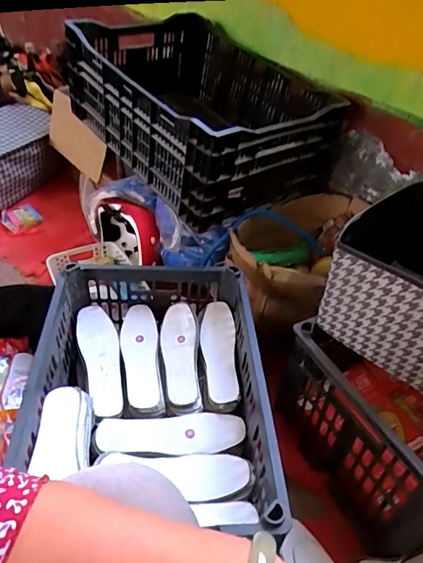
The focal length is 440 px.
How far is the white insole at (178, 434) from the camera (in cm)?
71.2
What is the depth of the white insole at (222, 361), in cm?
82.3
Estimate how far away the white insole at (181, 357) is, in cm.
80.4
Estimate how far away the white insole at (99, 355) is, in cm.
80.5
